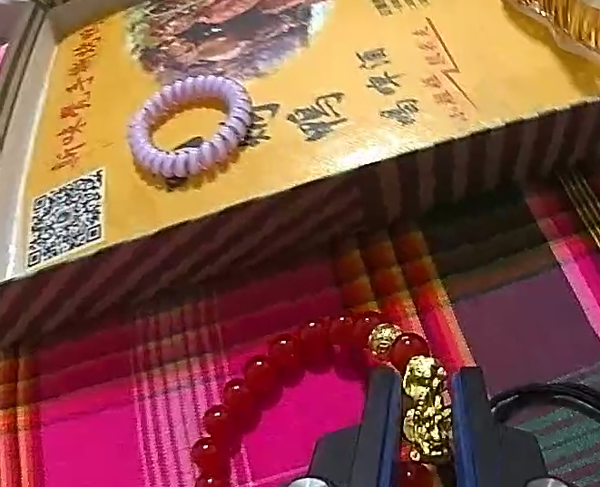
Operator: Which of point (332,425) and point (383,24) is at the greater distance from the camera?
(1) point (383,24) (2) point (332,425)
Robot: (1) point (383,24)
Operator: Which of point (122,43) and point (172,170) is at the greater distance from the camera?
(1) point (172,170) (2) point (122,43)
Robot: (2) point (122,43)
Operator: Which of point (539,43) and point (1,50) is at the greater distance from the camera?
(1) point (1,50) (2) point (539,43)
Robot: (1) point (1,50)
Operator: Based on this photo, what's the distance between point (122,43) and point (371,485)?
(1) 15.6 cm (2) 27.6 cm (3) 8.9 cm
Robot: (2) 27.6 cm
Operator: What's the depth of point (371,485) in this frame?
(1) 3.9 cm (2) 10.9 cm (3) 5.5 cm (4) 7.7 cm
Robot: (4) 7.7 cm
Operator: What is the distance between point (172,170) and point (539,43), measured point to point?
(1) 9.9 cm (2) 6.0 cm (3) 16.1 cm (4) 26.2 cm
Robot: (3) 16.1 cm
